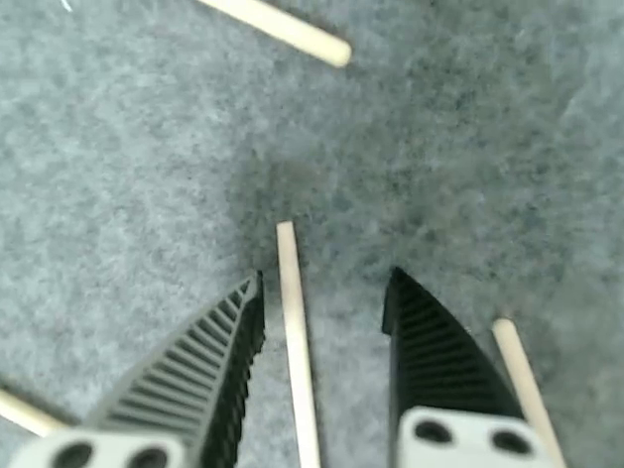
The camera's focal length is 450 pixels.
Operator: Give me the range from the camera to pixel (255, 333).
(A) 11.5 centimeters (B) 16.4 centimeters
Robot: (A)
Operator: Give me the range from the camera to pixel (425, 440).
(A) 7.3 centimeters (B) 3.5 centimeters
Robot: (A)
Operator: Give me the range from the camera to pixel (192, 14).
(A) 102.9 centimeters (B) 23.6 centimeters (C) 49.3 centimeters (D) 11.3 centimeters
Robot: (D)
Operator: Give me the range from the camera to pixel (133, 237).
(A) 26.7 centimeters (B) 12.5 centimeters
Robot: (B)
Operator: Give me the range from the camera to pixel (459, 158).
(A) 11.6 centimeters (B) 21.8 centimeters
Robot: (A)
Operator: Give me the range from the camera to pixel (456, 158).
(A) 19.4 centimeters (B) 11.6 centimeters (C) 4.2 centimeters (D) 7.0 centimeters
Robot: (B)
